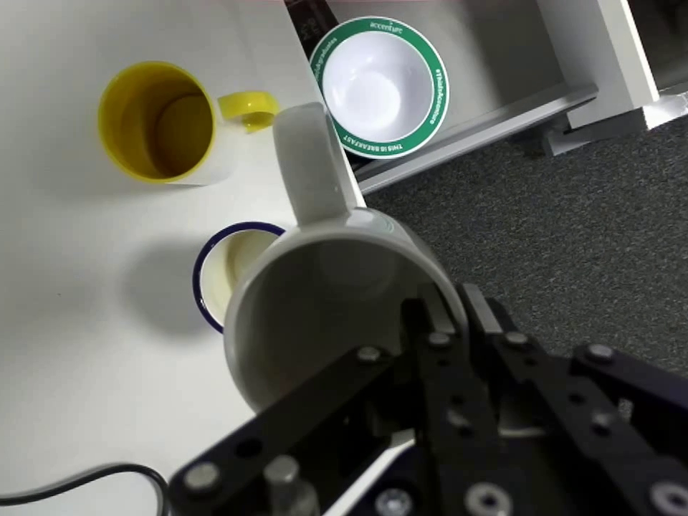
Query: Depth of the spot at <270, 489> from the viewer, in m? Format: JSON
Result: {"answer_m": 0.084}
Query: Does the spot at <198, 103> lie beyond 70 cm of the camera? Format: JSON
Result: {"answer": false}
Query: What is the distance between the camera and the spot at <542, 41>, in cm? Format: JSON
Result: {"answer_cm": 59.8}
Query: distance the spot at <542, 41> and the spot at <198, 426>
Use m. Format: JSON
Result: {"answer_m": 0.586}
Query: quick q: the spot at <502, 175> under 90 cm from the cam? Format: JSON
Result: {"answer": false}
